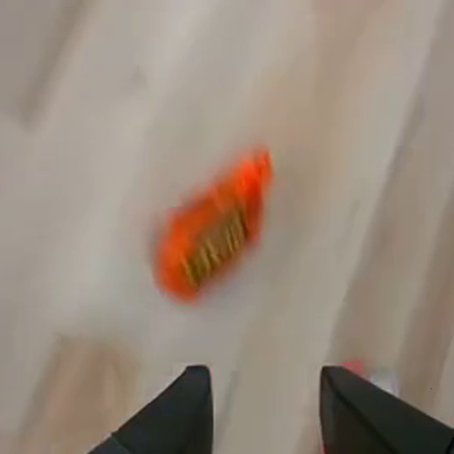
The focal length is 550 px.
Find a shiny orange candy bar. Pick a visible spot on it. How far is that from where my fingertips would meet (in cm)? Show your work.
Where the fingertips would meet: pixel (269, 389), depth ≈ 11.0 cm
Shiny orange candy bar: pixel (215, 227), depth ≈ 24.9 cm
Ahead = object depth − fingertip depth = 24.9 − 11.0 = 13.9 cm
Right of the fingertips ≈ -1.1 cm
Down from the fingertips ≈ -4.9 cm
Straight-line distance = √(ahead² + right² + down²) = √(13.9² + (-1.1)² + (-4.9)²) = 14.8 cm
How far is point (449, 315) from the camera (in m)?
0.324
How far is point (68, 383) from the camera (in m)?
0.250
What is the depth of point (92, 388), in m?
0.254
